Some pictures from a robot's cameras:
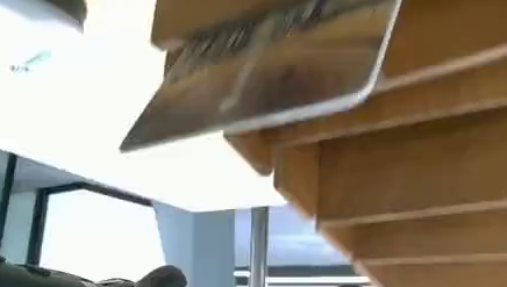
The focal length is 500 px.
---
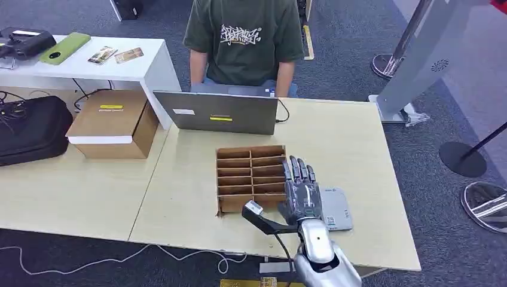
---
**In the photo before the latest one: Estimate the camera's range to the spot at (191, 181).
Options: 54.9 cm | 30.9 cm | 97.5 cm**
54.9 cm

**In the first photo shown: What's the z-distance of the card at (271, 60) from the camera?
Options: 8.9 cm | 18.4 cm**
8.9 cm

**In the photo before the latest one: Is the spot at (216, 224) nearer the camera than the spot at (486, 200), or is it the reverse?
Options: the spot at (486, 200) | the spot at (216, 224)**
the spot at (486, 200)

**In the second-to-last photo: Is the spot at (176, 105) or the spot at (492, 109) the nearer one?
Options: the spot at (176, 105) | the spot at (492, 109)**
the spot at (176, 105)

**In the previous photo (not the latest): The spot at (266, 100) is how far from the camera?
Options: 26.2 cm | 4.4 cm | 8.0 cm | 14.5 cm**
8.0 cm

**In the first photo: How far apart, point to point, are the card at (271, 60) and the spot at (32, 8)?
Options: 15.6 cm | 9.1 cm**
15.6 cm

